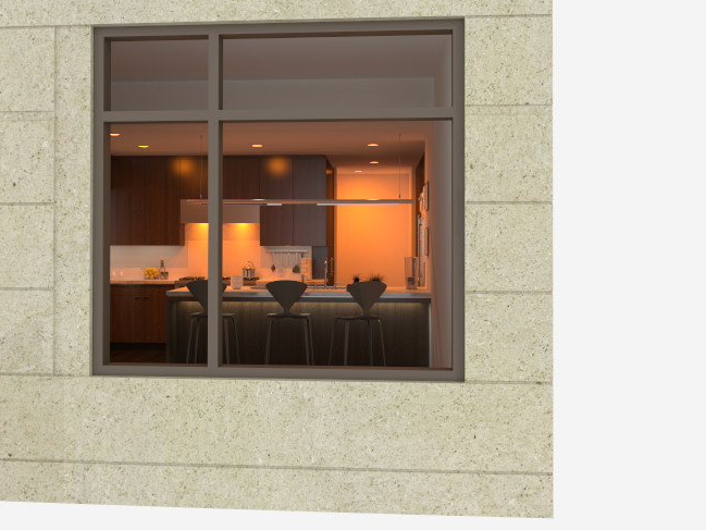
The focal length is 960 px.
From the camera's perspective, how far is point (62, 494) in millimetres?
5984

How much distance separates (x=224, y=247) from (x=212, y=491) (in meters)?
7.48

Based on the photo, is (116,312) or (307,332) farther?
(116,312)

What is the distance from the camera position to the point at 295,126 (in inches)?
382

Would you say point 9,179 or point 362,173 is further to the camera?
point 362,173

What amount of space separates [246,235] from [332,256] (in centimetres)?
179

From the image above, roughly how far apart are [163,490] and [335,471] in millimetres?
1070

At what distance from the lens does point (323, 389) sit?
19.3 ft

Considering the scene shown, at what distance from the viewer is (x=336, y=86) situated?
9.25 m

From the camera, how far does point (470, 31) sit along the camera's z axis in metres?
5.78

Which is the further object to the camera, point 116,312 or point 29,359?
point 116,312

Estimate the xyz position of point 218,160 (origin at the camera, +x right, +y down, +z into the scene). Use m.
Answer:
(-0.84, -0.65, 5.96)

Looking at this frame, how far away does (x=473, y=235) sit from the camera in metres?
5.81

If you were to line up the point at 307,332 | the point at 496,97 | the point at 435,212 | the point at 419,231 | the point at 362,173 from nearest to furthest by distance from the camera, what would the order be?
the point at 496,97 → the point at 435,212 → the point at 307,332 → the point at 419,231 → the point at 362,173

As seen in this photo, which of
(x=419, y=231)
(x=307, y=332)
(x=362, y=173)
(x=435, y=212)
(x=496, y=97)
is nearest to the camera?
(x=496, y=97)

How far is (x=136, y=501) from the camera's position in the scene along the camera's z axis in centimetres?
595

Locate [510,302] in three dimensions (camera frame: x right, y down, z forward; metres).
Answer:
(0.94, 0.22, 5.82)

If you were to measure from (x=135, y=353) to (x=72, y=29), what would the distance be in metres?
6.91

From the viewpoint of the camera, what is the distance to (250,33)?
593 cm

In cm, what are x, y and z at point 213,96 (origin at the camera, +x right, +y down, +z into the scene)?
(-87, -105, 595)

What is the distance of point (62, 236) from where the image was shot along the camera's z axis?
5971 millimetres

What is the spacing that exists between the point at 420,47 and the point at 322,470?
3.61 meters

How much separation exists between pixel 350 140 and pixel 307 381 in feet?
18.5
